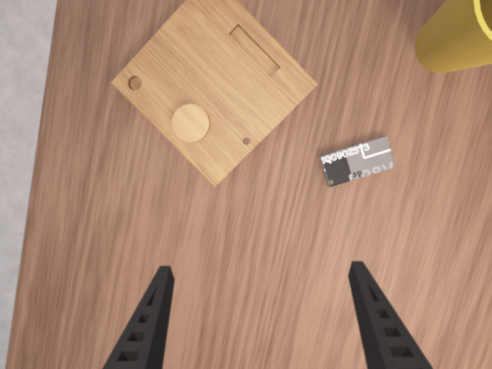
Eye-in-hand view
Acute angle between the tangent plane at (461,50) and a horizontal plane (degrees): 84
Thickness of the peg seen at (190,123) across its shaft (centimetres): 3
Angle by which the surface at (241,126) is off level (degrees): 0
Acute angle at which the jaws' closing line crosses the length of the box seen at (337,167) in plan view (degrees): 16
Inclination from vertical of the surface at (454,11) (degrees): 6
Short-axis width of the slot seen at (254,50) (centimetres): 1
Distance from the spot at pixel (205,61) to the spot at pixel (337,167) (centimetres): 14
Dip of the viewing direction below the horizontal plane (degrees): 83
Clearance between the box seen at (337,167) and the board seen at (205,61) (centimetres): 4
